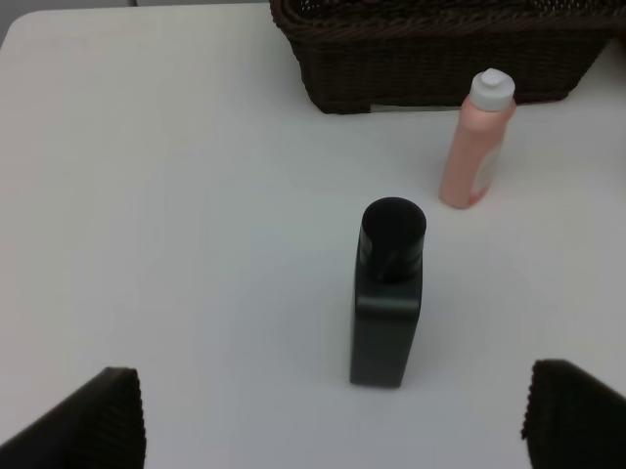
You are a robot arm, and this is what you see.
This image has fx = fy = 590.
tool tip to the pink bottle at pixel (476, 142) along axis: 294 millimeters.
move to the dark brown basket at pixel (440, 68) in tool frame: Right by 100 millimeters, up by 11 millimeters, forward by 402 millimeters.
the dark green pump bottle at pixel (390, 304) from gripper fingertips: 172 millimeters.
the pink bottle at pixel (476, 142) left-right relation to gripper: Right.
